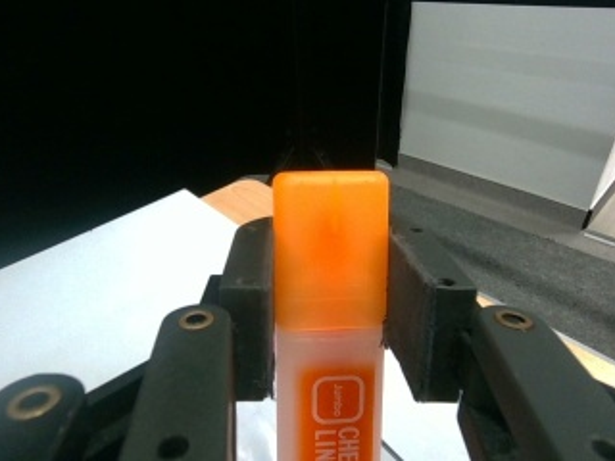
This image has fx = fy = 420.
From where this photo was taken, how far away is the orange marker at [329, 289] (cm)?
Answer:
9.3 cm
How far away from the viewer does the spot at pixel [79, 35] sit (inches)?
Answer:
31.5 in
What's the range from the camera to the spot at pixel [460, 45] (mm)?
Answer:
1462 mm
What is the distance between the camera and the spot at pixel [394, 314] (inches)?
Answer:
3.6 in
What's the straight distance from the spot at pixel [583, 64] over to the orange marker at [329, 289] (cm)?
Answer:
147.4 cm
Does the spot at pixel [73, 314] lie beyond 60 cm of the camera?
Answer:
no
